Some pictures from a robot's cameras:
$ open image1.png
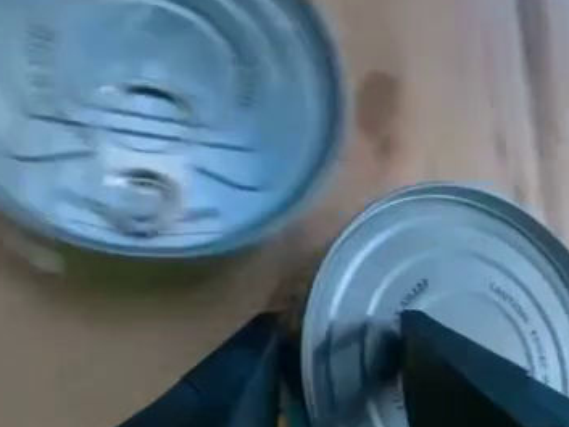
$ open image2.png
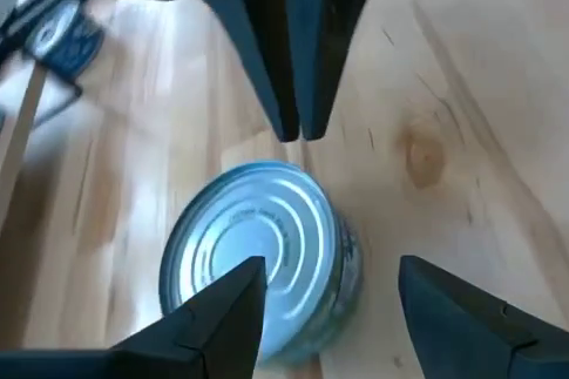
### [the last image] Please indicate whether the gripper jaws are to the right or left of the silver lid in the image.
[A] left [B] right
[B]

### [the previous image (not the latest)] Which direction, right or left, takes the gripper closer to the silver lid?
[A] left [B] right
[A]

